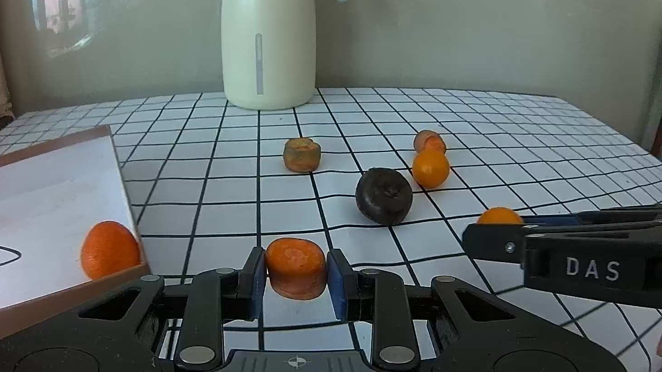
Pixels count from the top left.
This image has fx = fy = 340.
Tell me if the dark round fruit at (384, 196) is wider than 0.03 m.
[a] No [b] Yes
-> [b]
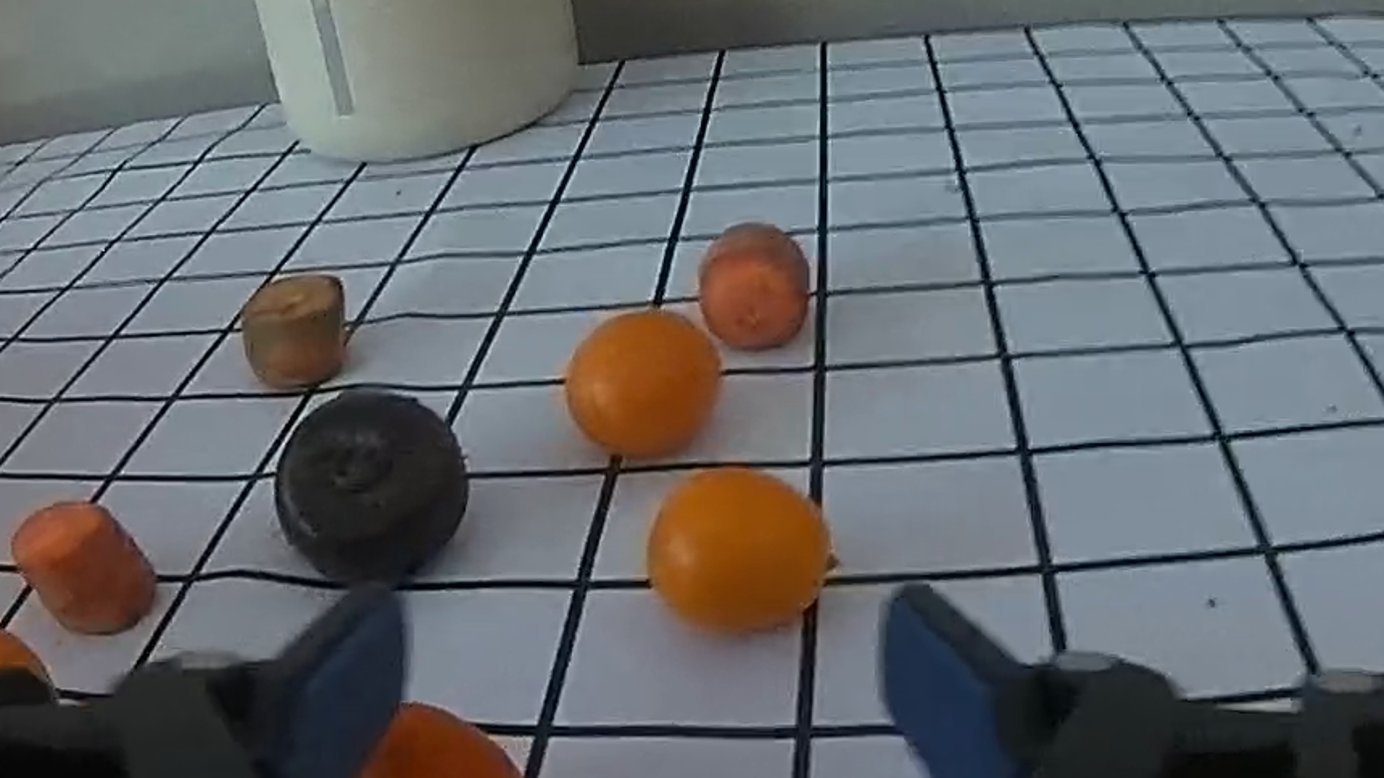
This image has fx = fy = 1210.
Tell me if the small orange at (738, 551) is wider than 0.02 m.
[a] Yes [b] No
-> [a]
